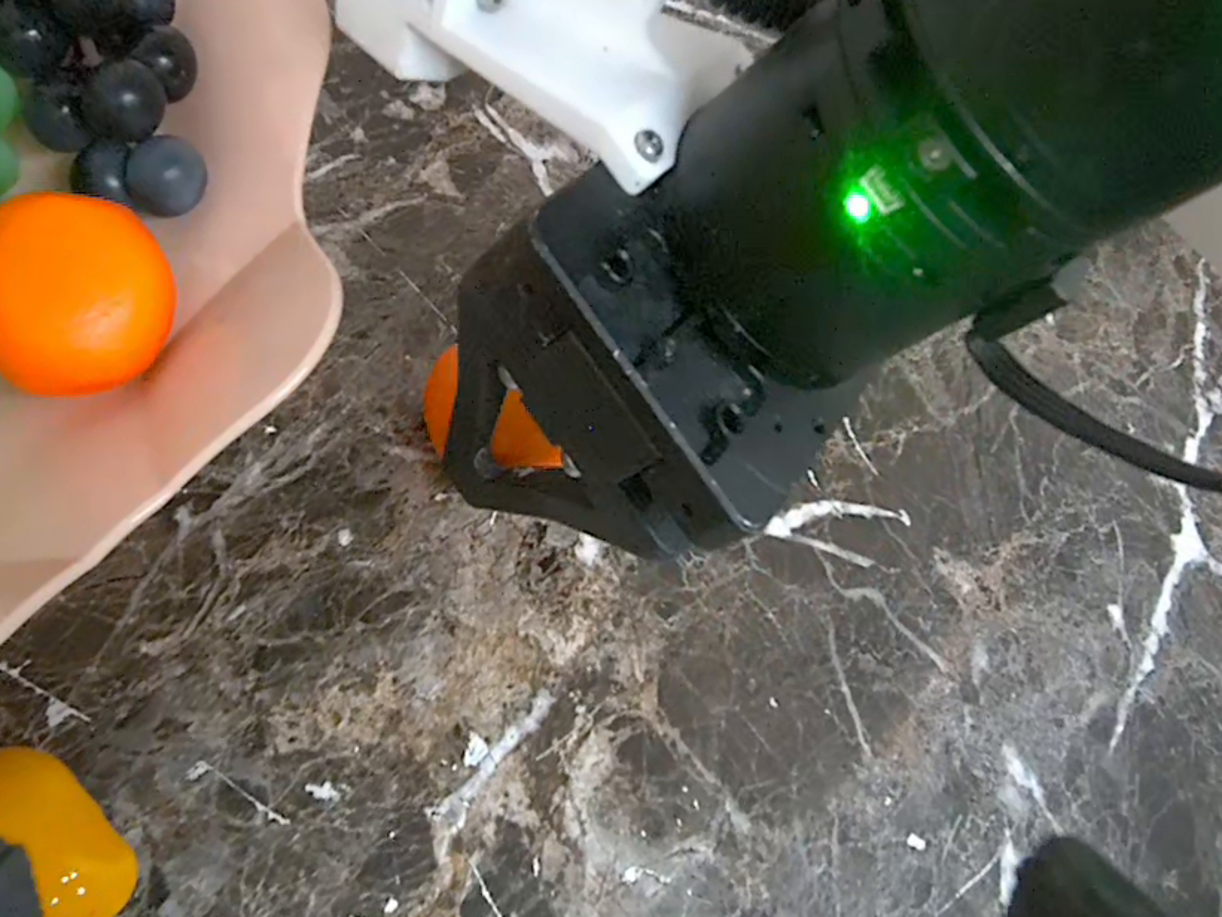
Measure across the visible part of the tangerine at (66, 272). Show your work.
Physical size ≈ 4.0 cm
Edges: (66, 194), (66, 395)
Size in the image = 395 - 194 = 201 px
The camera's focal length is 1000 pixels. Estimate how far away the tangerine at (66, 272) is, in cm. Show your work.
Depth = focal length · physical size / size in the image = 1000 · 4.0 / 201 = 19.9 cm
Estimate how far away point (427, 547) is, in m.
0.26
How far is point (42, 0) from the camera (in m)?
0.24
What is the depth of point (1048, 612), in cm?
32.7
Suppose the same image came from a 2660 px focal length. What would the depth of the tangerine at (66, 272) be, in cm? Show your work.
Depth = focal length · physical size / size in the image = 2660 · 4.0 / 201 = 52.9 cm
